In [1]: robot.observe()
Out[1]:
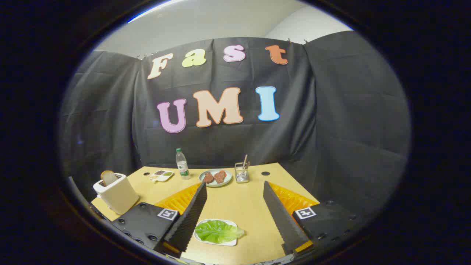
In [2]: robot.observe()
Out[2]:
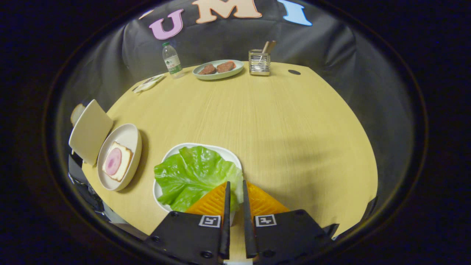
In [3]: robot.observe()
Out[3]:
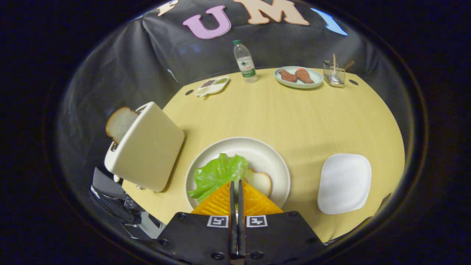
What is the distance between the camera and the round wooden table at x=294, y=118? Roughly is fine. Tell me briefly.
Roughly 30 cm from the viewpoint.

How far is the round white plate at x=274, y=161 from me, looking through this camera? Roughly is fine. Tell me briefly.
Maybe 22 cm.

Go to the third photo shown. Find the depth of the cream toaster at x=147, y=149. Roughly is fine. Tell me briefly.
Close to 22 cm.

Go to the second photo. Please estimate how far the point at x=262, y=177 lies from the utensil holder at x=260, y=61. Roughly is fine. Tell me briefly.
roughly 43 cm

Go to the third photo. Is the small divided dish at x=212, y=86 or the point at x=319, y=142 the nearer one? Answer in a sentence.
The closer one is the point at x=319, y=142.

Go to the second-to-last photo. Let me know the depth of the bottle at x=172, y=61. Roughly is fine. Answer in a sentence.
The depth is 36 cm.

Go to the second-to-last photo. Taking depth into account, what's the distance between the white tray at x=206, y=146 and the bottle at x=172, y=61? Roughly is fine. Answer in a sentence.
I'd say 49 cm.

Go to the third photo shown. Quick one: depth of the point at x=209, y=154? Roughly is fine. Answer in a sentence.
Its depth is about 27 cm.

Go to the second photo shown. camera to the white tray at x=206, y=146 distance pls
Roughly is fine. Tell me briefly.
Estimated at 20 cm.

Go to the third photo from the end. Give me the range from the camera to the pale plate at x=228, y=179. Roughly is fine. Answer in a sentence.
That's 69 cm.

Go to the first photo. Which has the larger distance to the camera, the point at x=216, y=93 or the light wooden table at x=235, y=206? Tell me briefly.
The point at x=216, y=93, by depth.

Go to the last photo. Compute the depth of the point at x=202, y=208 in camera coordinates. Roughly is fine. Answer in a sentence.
The point at x=202, y=208 sits about 8 cm away.

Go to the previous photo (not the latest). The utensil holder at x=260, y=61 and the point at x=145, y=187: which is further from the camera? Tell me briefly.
The utensil holder at x=260, y=61, I'd say.

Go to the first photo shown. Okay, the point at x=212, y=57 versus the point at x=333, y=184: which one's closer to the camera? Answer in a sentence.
The point at x=333, y=184 is nearer.

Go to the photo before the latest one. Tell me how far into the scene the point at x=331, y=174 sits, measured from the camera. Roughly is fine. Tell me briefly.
Estimated at 16 cm.

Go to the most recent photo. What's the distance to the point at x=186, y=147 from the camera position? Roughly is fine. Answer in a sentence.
It's roughly 33 cm from the lens.

